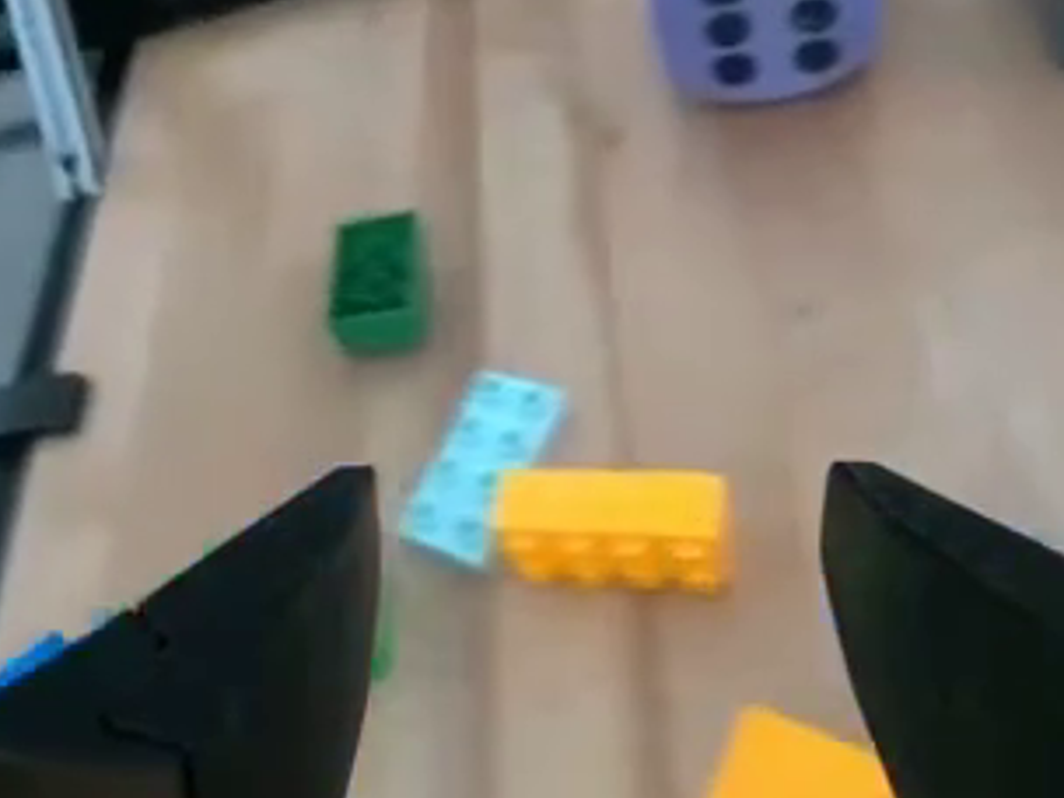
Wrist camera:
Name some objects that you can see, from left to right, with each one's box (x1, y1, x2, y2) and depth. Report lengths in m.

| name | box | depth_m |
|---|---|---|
| green toy brick | [329, 214, 430, 357] | 0.401 |
| light blue toy brick | [402, 371, 564, 570] | 0.368 |
| orange toy brick | [494, 469, 732, 592] | 0.315 |

